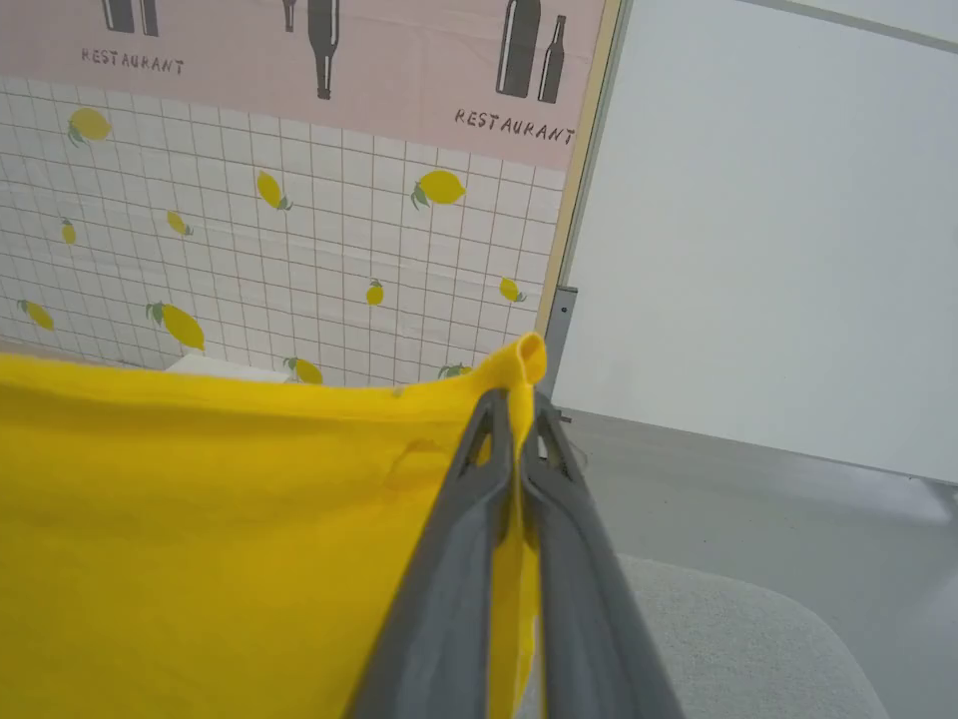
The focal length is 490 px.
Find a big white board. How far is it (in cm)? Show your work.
Location: (853, 278)
Endpoints: (823, 456), (904, 43)
Apparent size = √((904 − 823)² + (456 − 43)²) = 421 px
Physical size ≈ 81.6 cm
Distance = focal length × physical size / apparent size = 490 × 81.6 / 421 = 95.0 cm
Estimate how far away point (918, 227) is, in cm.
84.0
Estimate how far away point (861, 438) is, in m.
1.079
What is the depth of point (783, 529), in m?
1.020
